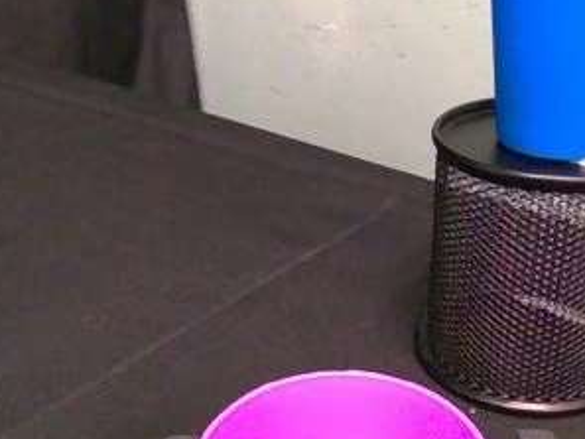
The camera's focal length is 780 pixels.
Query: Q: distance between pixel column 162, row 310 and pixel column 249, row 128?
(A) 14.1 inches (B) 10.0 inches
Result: B
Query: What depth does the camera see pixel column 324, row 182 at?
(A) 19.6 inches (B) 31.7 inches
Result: A
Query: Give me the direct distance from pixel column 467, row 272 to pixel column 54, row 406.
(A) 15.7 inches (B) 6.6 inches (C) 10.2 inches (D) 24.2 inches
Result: B
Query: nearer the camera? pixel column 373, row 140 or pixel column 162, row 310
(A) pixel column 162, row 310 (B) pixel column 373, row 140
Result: A
